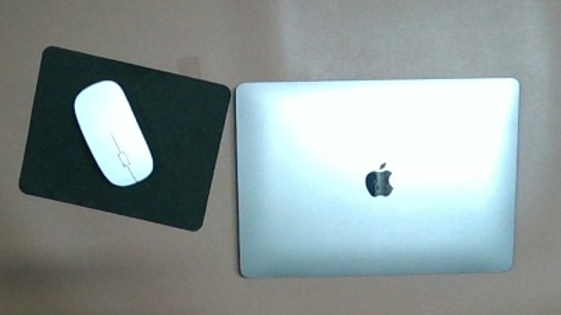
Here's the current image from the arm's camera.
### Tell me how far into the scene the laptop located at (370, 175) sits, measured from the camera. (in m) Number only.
0.583

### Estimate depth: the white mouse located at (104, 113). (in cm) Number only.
56.6

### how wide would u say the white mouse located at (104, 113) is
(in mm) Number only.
56

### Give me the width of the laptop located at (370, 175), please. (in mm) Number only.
209

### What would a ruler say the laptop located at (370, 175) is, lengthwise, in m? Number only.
0.304

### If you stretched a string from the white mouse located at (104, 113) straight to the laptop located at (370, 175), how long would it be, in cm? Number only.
29.1

